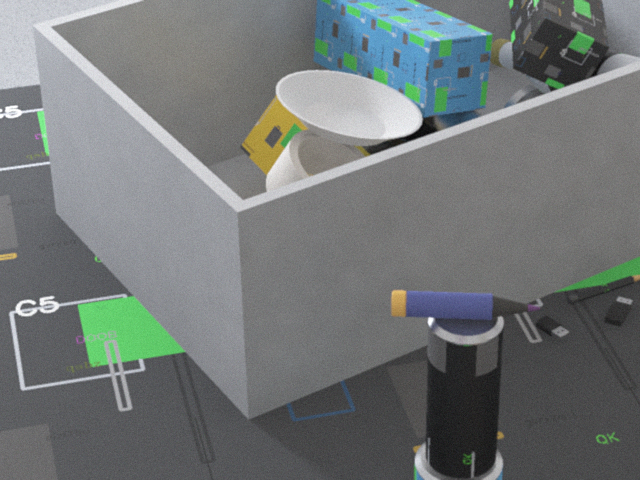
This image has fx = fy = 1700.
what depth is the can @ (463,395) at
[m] 1.21 meters
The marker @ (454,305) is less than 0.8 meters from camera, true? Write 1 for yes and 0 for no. 0
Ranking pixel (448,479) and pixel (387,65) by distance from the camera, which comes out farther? pixel (387,65)
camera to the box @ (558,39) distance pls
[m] 1.65 meters
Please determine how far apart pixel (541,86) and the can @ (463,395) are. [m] 0.65 meters
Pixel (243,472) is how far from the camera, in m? 1.45 meters
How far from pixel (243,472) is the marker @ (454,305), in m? 0.34 meters
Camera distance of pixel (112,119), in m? 1.56 meters
